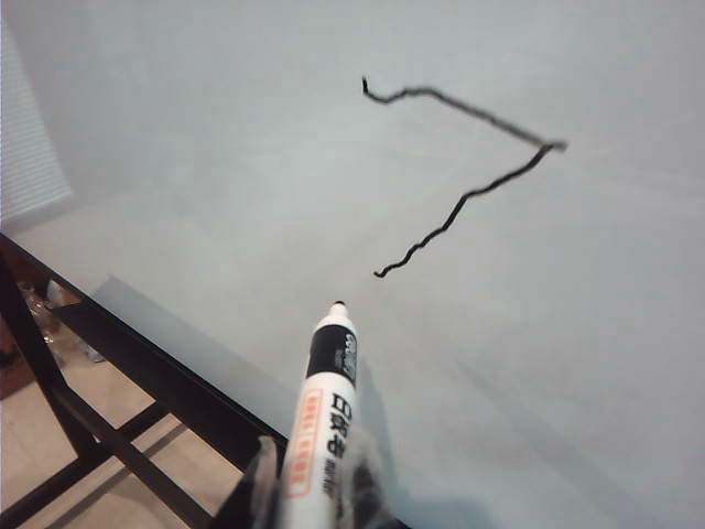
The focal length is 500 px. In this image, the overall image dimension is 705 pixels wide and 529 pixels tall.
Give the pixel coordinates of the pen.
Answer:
[322,424]

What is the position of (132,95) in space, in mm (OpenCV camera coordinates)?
(-132, -98, 294)

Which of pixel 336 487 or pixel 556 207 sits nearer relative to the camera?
pixel 336 487

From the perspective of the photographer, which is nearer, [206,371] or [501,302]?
[501,302]

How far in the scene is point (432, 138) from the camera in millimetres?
173

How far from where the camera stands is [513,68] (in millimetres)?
146

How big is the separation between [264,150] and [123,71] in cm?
11.9

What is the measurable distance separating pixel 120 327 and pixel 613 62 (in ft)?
1.64

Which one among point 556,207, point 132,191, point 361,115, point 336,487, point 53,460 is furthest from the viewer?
point 53,460

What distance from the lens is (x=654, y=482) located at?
0.18m

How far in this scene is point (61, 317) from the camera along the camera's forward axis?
20.71 inches

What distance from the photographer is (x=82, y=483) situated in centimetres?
109.8

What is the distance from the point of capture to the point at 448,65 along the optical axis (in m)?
0.16

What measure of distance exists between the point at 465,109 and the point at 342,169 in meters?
0.06

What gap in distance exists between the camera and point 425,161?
7.05 inches

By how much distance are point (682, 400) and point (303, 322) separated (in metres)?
0.18

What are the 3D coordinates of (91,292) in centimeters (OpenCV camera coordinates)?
(-28.6, 3.2, 53.9)

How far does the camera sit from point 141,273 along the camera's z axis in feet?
1.37

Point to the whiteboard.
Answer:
[595,364]
